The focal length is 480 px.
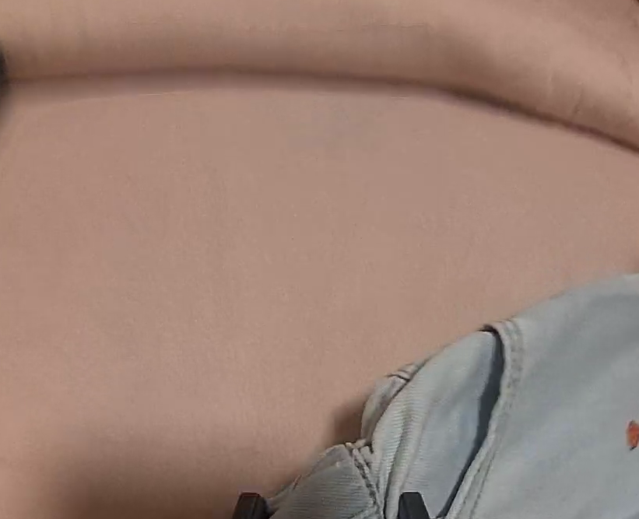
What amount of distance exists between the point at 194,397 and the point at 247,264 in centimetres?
6.1

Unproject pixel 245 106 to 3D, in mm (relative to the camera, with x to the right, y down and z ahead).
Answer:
(-43, -93, 277)

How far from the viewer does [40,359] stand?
0.146 m

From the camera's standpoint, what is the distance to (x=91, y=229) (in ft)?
0.627

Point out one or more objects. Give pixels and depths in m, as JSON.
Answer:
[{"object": "pink bed", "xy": [221, 285], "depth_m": 0.180}, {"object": "light-blue pants", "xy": [609, 472], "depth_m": 0.145}]

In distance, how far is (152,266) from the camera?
0.182 m

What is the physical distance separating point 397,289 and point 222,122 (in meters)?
0.141

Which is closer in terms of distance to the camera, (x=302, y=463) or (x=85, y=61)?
(x=302, y=463)

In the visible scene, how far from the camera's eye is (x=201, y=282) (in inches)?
7.07

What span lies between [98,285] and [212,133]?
115 millimetres

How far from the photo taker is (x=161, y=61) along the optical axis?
0.875 feet

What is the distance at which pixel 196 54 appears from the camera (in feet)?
0.881

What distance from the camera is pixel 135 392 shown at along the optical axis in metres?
0.144

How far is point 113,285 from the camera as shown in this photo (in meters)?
0.172

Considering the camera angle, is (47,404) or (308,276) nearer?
(47,404)

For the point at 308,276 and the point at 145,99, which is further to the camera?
the point at 145,99

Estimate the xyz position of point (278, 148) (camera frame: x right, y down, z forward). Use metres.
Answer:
(-0.021, -0.060, 0.250)

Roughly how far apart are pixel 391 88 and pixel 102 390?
0.264 metres
